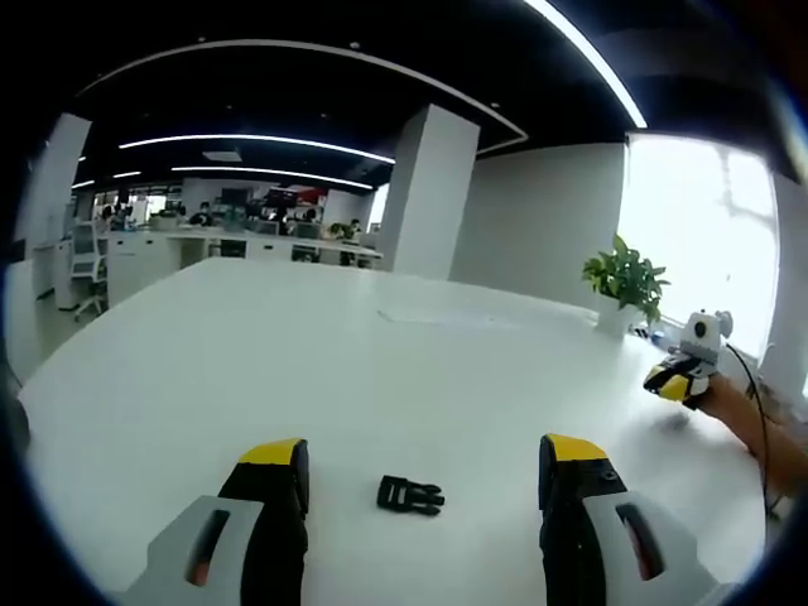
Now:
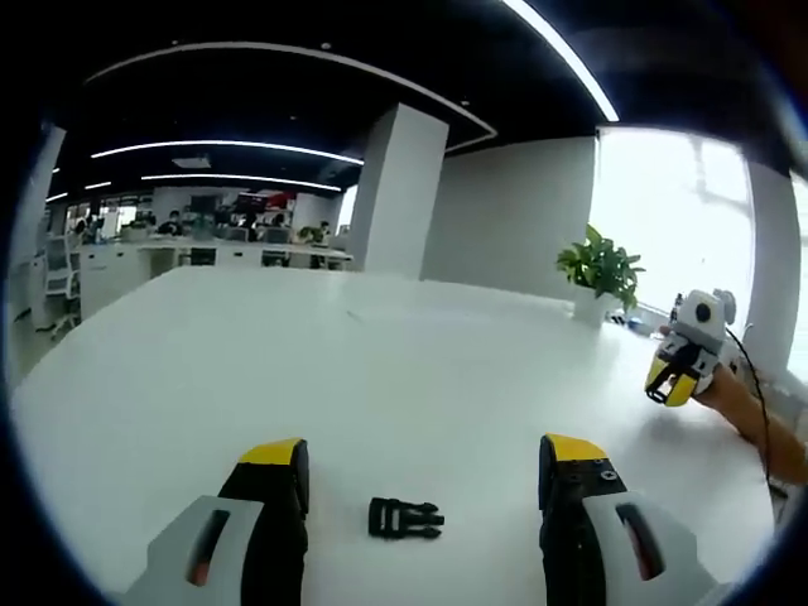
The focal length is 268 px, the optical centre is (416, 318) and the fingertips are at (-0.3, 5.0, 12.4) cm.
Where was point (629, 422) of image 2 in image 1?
[641, 430]
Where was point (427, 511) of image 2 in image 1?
[430, 492]
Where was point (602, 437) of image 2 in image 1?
[612, 443]
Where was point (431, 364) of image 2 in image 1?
[451, 365]
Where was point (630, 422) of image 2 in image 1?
[642, 430]
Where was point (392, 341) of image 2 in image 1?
[416, 341]
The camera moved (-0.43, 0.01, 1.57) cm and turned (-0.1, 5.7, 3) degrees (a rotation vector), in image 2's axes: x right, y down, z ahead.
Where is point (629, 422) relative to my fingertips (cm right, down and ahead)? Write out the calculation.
Match in image 1: (641, 430)
Lens distortion: too large to triangulate
Estimated depth: about 18.7 cm
Right of the camera: about 21.1 cm
Down from the camera: about 10.3 cm
Offset = (right, down, depth) - fingertips = (21.1, 10.3, 18.7) - (-0.3, 5.0, 12.4) = (21.4, 5.3, 6.3) cm
Would closing now pinch that exact spot? no
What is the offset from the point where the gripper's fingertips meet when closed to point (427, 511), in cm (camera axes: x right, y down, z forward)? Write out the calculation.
Match in image 1: (430, 492)
Lens distortion: too large to triangulate
Estimated depth: about 9.5 cm
Right of the camera: about 0.5 cm
Down from the camera: about 8.5 cm
Offset = (right, down, depth) - fingertips = (0.5, 8.5, 9.5) - (-0.3, 5.0, 12.4) = (0.8, 3.5, -2.9) cm
Would closing now pinch that exact spot? no
